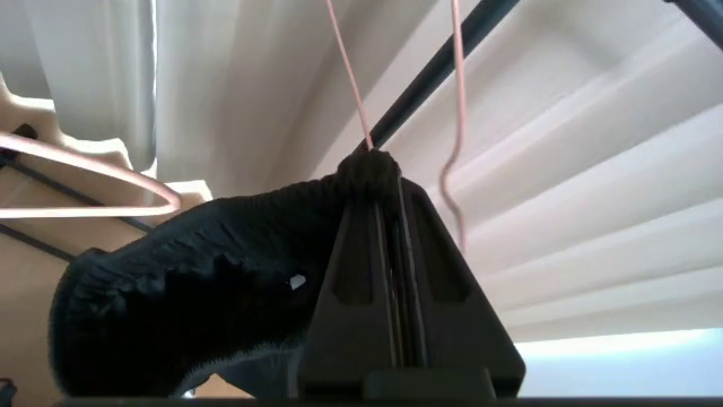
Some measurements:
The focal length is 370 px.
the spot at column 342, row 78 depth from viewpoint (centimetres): 67.0
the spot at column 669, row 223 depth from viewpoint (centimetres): 68.0
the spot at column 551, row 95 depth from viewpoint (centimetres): 55.0
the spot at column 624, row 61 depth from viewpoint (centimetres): 48.3
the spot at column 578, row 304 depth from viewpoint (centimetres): 103.2
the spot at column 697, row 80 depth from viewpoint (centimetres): 47.5
